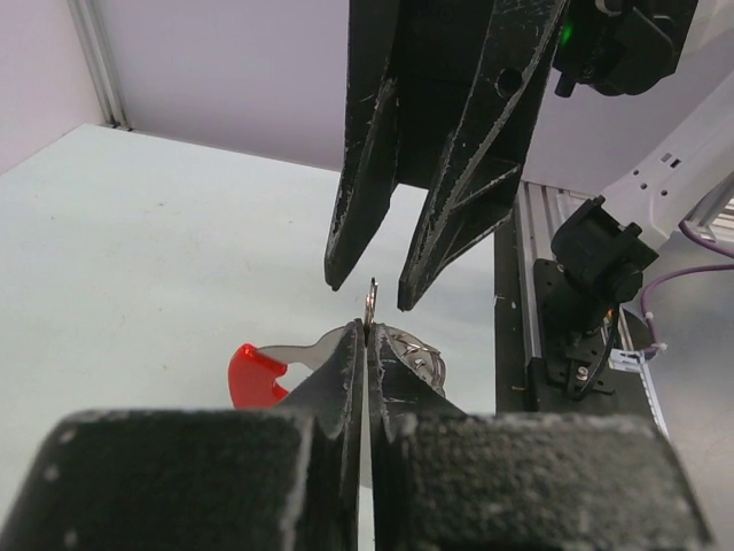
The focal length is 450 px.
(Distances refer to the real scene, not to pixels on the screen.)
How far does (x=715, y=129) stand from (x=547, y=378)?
0.878 ft

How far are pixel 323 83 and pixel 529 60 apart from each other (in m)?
0.63

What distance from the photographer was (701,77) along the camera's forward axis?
0.61 m

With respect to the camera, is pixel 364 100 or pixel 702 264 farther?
pixel 702 264

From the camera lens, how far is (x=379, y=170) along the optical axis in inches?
6.81

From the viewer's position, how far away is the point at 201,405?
1.334 ft

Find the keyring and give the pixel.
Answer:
[255, 374]

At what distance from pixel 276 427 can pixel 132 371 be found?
45.4cm

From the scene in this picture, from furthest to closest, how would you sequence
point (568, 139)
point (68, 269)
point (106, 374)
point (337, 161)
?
point (337, 161) → point (568, 139) → point (68, 269) → point (106, 374)

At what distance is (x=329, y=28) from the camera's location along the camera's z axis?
2.140 ft

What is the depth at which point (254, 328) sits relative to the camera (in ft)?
1.56

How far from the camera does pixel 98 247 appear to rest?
1.766 ft

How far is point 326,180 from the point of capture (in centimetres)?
69.8

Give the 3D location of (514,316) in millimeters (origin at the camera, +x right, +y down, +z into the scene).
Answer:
(176, 46, 548)

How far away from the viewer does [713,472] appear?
414mm

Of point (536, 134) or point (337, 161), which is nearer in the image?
point (536, 134)

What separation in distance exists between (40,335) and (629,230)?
1.898ft

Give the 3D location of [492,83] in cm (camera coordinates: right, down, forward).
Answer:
(3.9, -6.3, 14.4)
